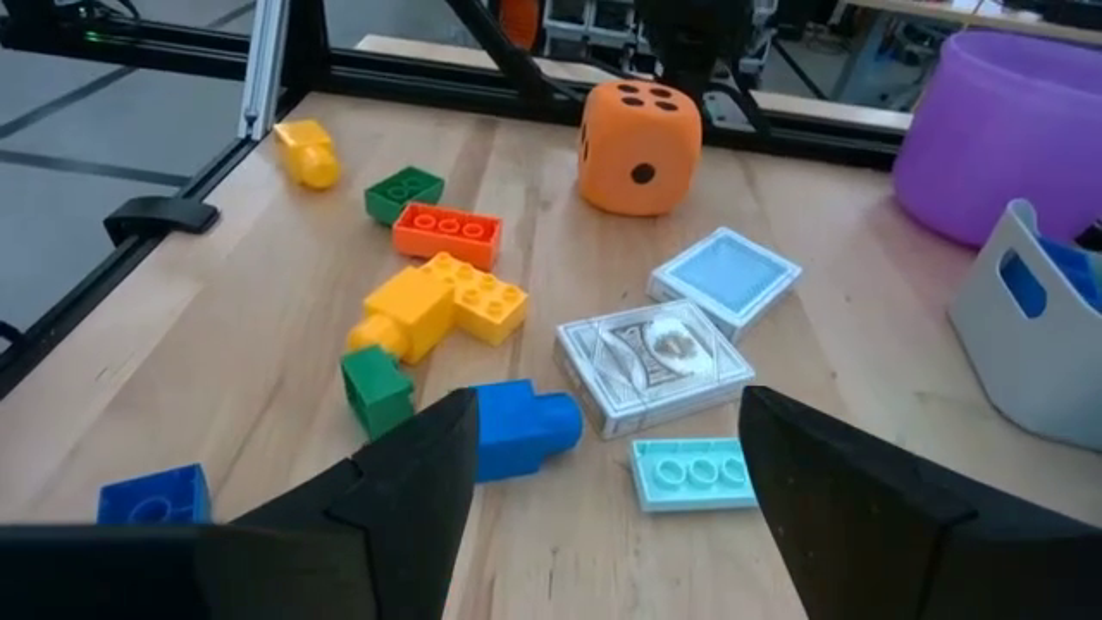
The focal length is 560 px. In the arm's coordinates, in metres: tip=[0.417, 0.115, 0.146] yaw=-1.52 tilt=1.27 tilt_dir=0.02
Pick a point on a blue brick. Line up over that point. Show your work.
Blue brick: at (159, 498)
Spot straight below the gripper: below the picture
Offset right in the picture ≈ -0.147 m
Offset up in the picture ≈ 0.044 m
Picture right, in the arm's axes = (cos(yaw), sin(yaw)) = (cos(-1.52), sin(-1.52)) = (0.051, -0.999)
Picture up, in the arm's axes = (-sin(yaw), cos(yaw)) = (0.999, 0.051)
Move = offset right · picture right + offset up · picture up = -0.147 · (0.051, -0.999) + 0.044 · (0.999, 0.051) = (0.036, 0.149) m
Target = tip + move = (0.417, 0.115) + (0.036, 0.149) = (0.453, 0.264) m
Distance to move = √(0.036² + 0.149²) = 0.153 m
Lined up before moving (within 0.02 m)? 0.153 ≥ 0.02, so no
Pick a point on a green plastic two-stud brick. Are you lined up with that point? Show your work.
Green plastic two-stud brick: at (410, 183)
Spot straight below the gripper: below the picture
Offset right in the picture ≈ -0.104 m
Offset up in the picture ≈ 0.291 m
Picture right, in the arm's axes = (cos(yaw), sin(yaw)) = (cos(-1.52), sin(-1.52)) = (0.051, -0.999)
Picture up, in the arm's axes = (-sin(yaw), cos(yaw)) = (0.999, 0.051)
Move = offset right · picture right + offset up · picture up = -0.104 · (0.051, -0.999) + 0.291 · (0.999, 0.051) = (0.285, 0.119) m
Target = tip + move = (0.417, 0.115) + (0.285, 0.119) = (0.702, 0.234) m
Distance to move = √(0.285² + 0.119²) = 0.309 m
Lined up (within 0.02 m)? 0.309 ≥ 0.02, so no
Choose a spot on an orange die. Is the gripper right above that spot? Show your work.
Orange die: at (641, 121)
Spot straight below the gripper: below the picture
Offset right in the picture ≈ 0.054 m
Offset up in the picture ≈ 0.310 m
Picture right, in the arm's axes = (cos(yaw), sin(yaw)) = (cos(-1.52), sin(-1.52)) = (0.051, -0.999)
Picture up, in the arm's axes = (-sin(yaw), cos(yaw)) = (0.999, 0.051)
Move = offset right · picture right + offset up · picture up = 0.054 · (0.051, -0.999) + 0.310 · (0.999, 0.051) = (0.312, -0.038) m
Target = tip + move = (0.417, 0.115) + (0.312, -0.038) = (0.729, 0.077) m
Distance to move = √(0.312² + (-0.038)²) = 0.314 m
Lined up (within 0.02 m)? 0.314 ≥ 0.02, so no
